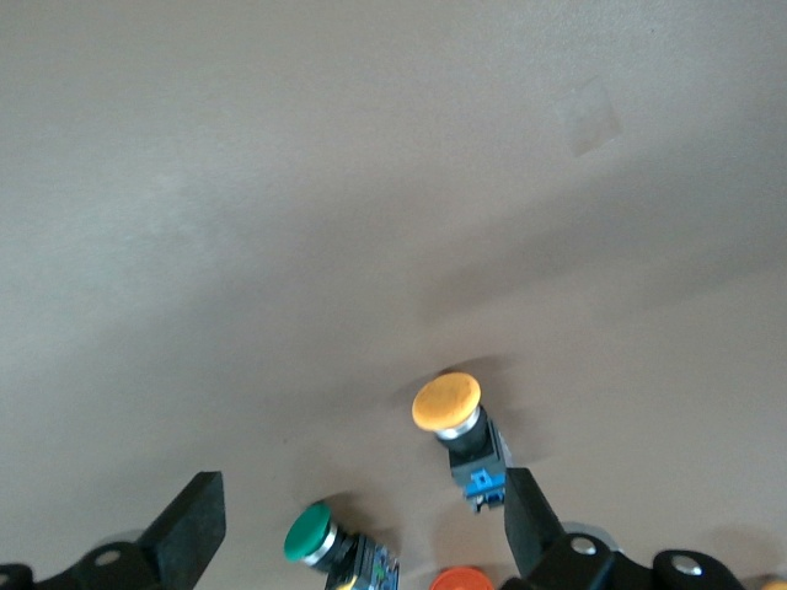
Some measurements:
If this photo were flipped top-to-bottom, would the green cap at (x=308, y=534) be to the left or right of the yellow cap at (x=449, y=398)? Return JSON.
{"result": "left"}

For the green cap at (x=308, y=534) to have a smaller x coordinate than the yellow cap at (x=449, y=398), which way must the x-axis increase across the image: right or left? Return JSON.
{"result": "right"}

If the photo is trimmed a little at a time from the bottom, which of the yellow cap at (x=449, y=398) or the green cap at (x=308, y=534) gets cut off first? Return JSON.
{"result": "the green cap"}

